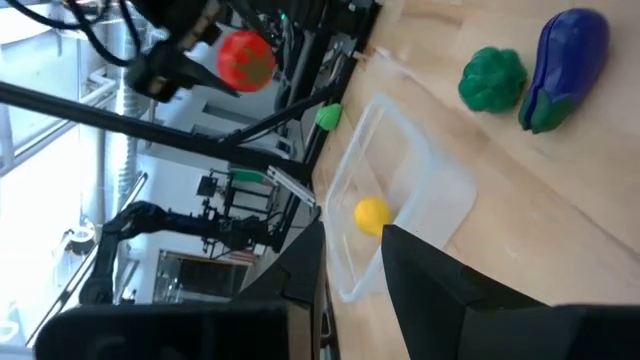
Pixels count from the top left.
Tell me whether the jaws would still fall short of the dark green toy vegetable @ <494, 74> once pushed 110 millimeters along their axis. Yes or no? yes
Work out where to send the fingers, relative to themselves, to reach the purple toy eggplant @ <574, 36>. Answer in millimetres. 140 right, 70 up, 110 forward
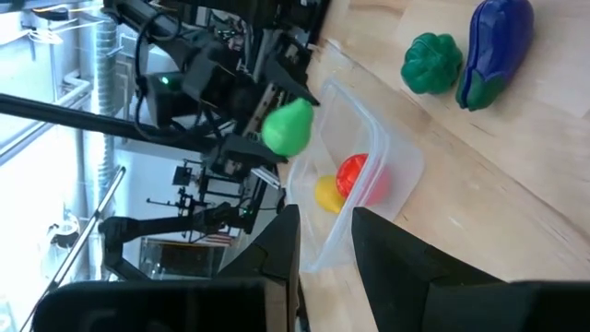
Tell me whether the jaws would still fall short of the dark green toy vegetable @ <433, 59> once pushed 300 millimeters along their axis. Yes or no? no
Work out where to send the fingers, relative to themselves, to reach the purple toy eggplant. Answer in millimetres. 122 right, 70 up, 111 forward
